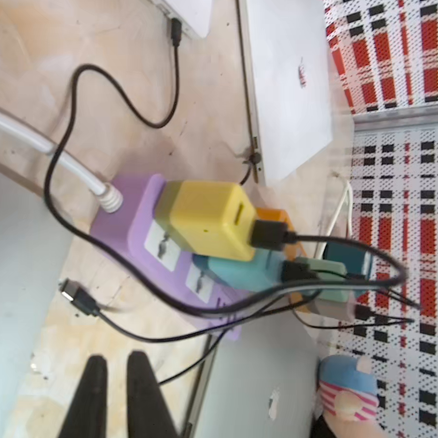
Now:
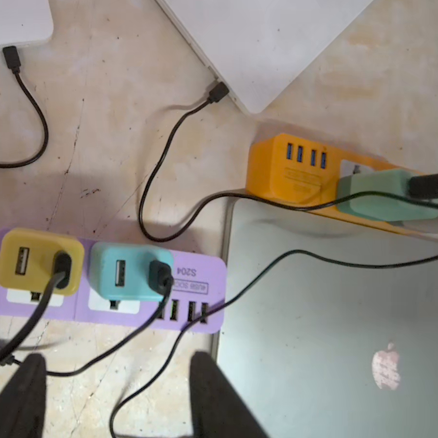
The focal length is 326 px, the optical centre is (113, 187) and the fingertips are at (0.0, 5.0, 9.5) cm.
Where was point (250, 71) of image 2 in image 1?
[273, 157]
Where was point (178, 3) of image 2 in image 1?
[258, 82]
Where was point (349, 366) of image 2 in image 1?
[260, 396]
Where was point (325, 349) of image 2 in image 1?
[255, 378]
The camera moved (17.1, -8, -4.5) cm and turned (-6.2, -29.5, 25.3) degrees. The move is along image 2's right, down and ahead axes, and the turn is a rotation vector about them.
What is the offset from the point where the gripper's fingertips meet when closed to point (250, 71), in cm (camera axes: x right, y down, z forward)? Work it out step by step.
Same point in image 1: (273, 157)
Lens distortion: small
Without the rotation = (273, 157) rotated by (6.2, 29.5, -25.3) degrees = (529, -64)
Shift in x = 529 - 250 = 279 px
Pixels from centre = 529 - 113 = 416 px
Depth = (focal length * move right - pixels from centre * move ahead) / shift = (326 * 17.1 - 416 * (-4.5)) / 279 = (5574.6 - (-1872)) / 279 = 7446.6 / 279 = 26.7 cm
Right of the camera: about 11.2 cm
Down from the camera: about -8.9 cm
From the fingertips = (right, down, depth) - fingertips = (11.2, -8.9, 26.7) - (0.0, 5.0, 9.5) = (11.2, -13.9, 17.2) cm
Between the fingers? no
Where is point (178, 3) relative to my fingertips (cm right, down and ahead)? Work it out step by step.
Same point in image 1: (258, 82)
Lens distortion: small
Without the rotation = (258, 82) rotated by (6.2, 29.5, -25.3) degrees = (444, -149)
Shift in x = 444 - 178 = 266 px
Pixels from centre = 444 - 113 = 331 px
Depth = (focal length * move right - pixels from centre * move ahead) / shift = (326 * 17.1 - 331 * (-4.5)) / 266 = (5574.6 - (-1489.5)) / 266 = 7064.1 / 266 = 26.6 cm
Right of the camera: about 5.3 cm
Down from the camera: about -14.2 cm
From the fingertips = (right, down, depth) - fingertips = (5.3, -14.2, 26.6) - (0.0, 5.0, 9.5) = (5.3, -19.2, 17.1) cm
Between the fingers? no
